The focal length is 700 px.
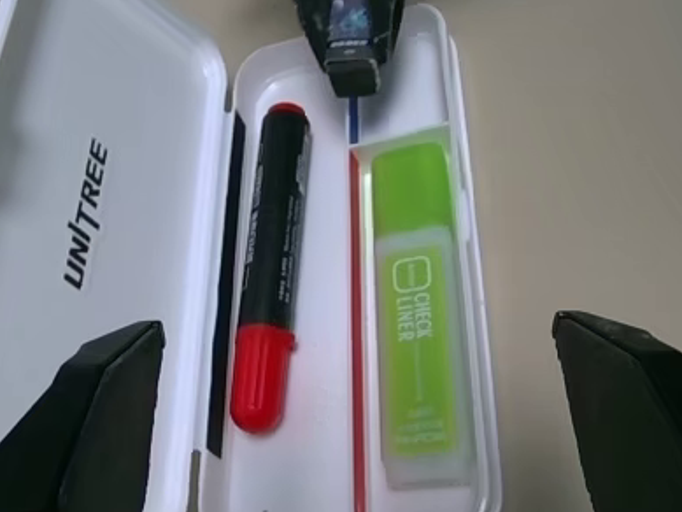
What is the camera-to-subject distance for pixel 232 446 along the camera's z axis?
20.8 centimetres

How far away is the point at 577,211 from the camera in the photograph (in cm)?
21.9

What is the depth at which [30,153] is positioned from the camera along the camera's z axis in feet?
0.652

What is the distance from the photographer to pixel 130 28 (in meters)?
0.250

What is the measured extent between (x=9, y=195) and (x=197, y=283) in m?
0.067

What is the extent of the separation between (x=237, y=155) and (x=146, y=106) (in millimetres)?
39

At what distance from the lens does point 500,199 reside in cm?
23.0

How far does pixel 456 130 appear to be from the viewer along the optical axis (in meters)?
0.239

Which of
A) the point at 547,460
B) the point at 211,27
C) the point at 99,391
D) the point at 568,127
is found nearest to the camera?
the point at 99,391

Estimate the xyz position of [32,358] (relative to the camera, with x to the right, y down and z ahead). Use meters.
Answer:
(-0.082, 0.027, 0.177)

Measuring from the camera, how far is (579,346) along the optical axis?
11.5cm

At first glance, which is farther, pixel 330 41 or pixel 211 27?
pixel 211 27

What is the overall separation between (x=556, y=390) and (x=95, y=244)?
140 millimetres

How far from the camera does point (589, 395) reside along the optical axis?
0.110 meters

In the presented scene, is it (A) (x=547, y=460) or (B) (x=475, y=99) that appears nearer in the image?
(A) (x=547, y=460)

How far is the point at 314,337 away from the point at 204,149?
8.8 centimetres

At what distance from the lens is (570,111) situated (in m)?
0.239

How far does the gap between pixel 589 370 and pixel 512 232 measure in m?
0.115

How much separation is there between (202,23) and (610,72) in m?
0.184

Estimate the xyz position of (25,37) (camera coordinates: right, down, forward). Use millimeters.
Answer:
(-96, -66, 211)

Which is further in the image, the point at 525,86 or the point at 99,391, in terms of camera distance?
the point at 525,86

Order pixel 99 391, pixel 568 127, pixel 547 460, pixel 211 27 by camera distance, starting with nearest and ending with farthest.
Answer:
pixel 99 391 < pixel 547 460 < pixel 568 127 < pixel 211 27

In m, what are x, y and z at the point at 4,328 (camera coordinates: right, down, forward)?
(-0.088, 0.019, 0.175)
